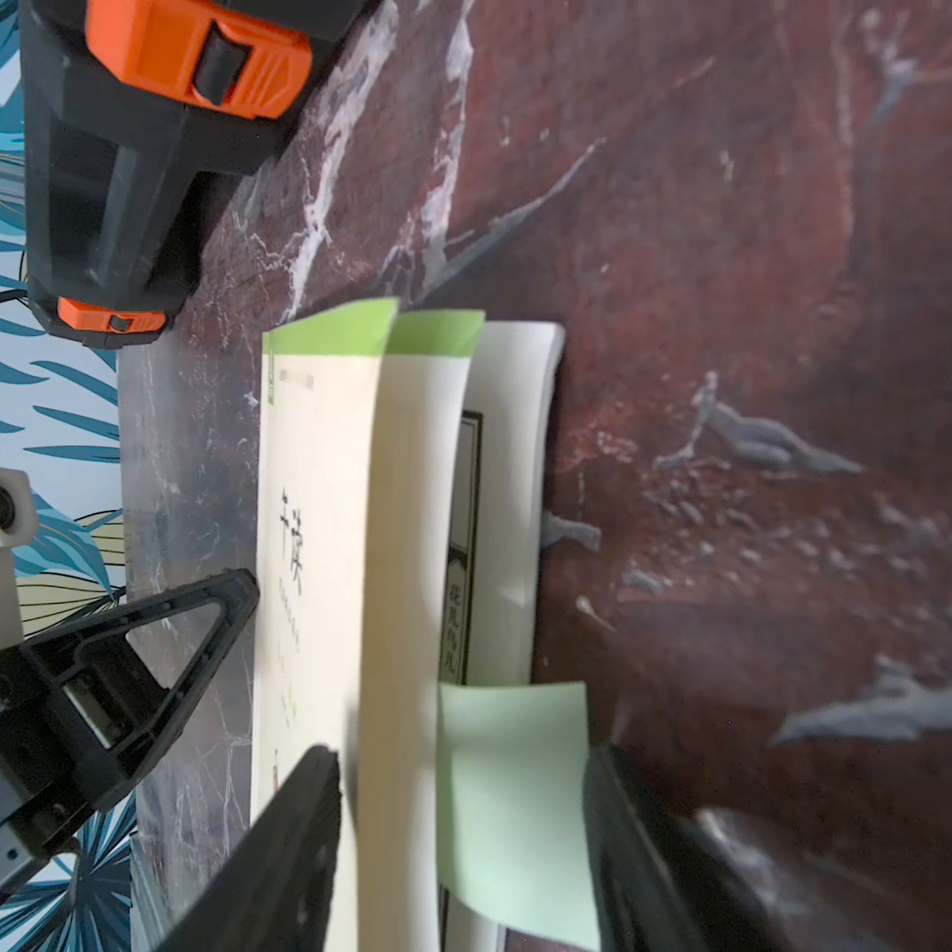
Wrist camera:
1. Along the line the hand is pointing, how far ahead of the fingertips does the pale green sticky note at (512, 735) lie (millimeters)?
Around 7 mm.
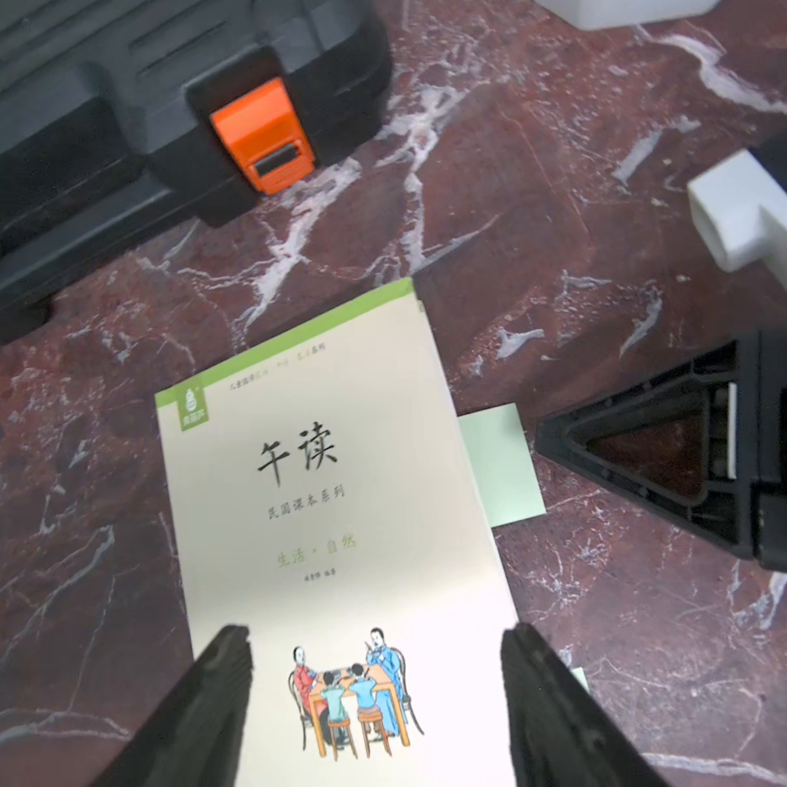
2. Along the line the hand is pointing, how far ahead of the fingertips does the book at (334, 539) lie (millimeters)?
Around 106 mm.
